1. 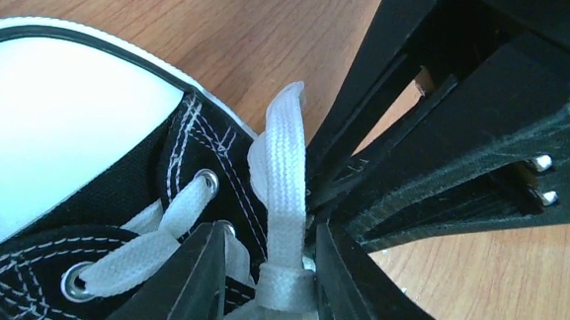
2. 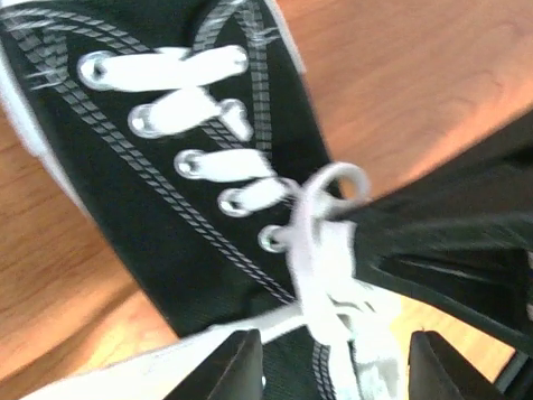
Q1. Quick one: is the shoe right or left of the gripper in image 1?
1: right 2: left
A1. 2

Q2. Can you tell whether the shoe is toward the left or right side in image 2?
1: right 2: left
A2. 2

